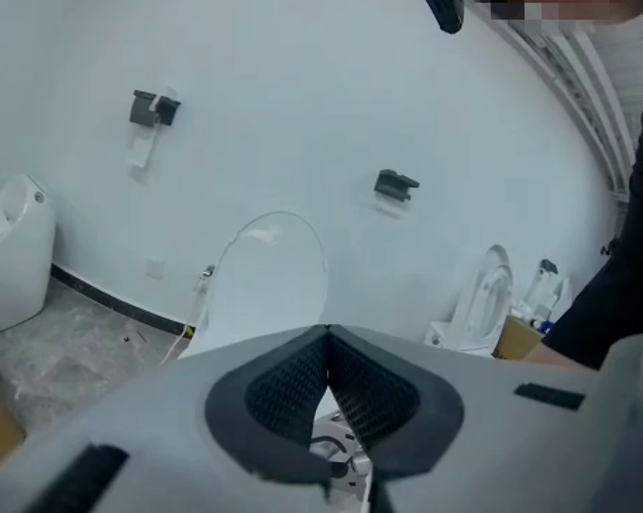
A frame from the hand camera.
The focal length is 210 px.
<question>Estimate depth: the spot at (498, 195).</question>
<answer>106.4 cm.</answer>
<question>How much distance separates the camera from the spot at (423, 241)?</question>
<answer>106.1 cm.</answer>
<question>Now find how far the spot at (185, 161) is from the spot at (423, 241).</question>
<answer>121.0 cm.</answer>
